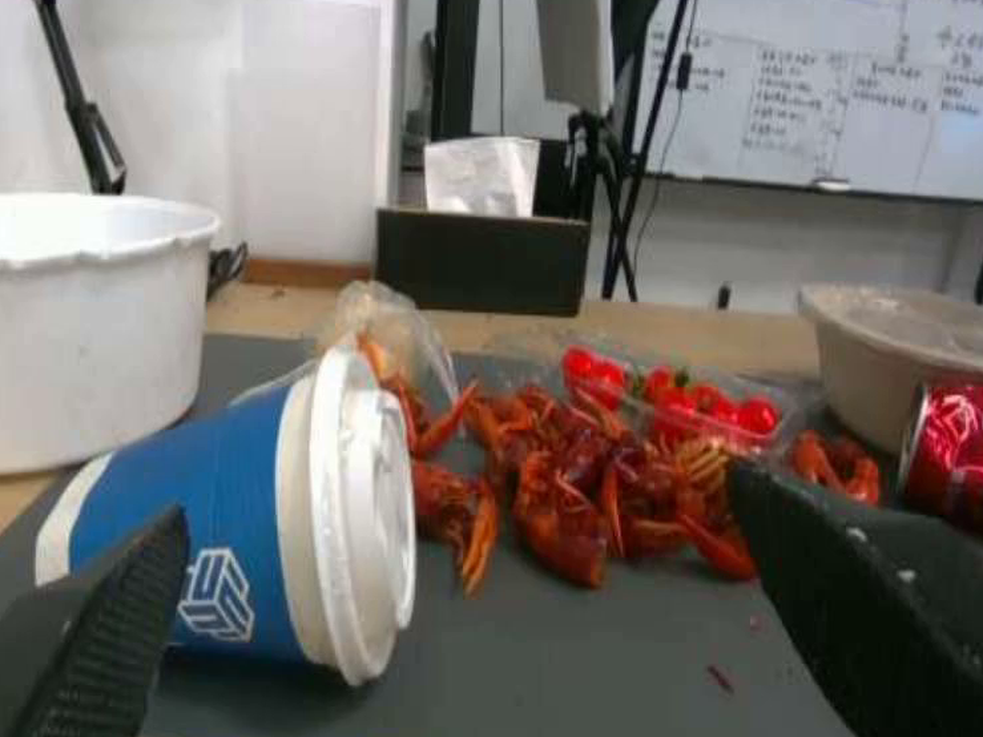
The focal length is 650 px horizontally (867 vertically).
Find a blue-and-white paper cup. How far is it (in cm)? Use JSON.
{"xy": [238, 522], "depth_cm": 20.2}
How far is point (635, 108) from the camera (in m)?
2.274
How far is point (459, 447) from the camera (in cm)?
40.6
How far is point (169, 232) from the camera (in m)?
0.470
